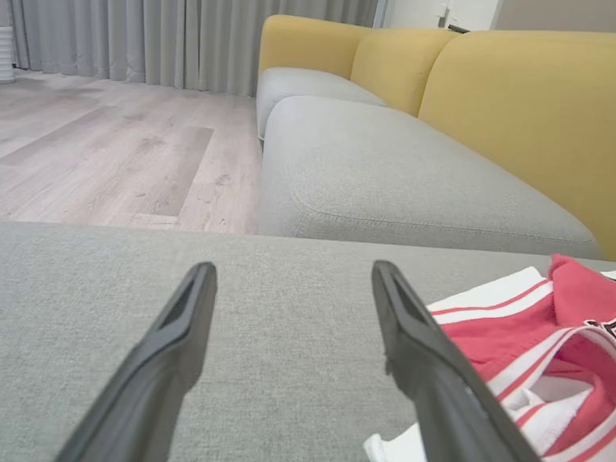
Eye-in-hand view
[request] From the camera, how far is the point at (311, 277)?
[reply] about 33.1 centimetres
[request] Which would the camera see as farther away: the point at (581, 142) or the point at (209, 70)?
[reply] the point at (209, 70)
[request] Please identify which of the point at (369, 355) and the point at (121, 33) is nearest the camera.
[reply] the point at (369, 355)
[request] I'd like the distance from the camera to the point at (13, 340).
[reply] about 22.3 centimetres
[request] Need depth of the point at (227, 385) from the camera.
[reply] about 21.4 centimetres
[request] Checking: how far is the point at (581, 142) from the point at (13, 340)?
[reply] about 97.3 centimetres
